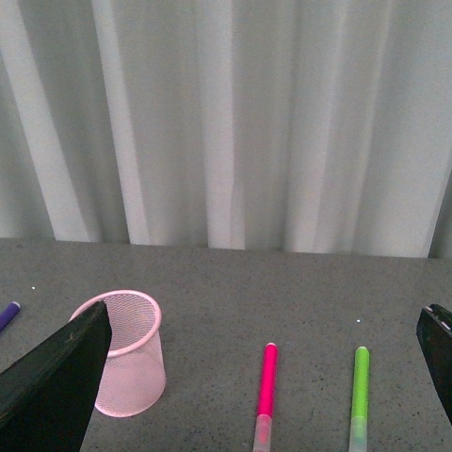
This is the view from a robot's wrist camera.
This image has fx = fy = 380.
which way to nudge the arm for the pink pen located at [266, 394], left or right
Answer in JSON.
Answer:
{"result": "right"}
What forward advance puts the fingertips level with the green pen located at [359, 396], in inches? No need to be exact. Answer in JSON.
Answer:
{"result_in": 7}
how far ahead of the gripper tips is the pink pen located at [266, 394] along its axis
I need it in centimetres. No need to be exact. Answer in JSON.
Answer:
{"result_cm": 18}
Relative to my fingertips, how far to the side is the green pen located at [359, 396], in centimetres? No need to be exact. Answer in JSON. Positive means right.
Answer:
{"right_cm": 13}
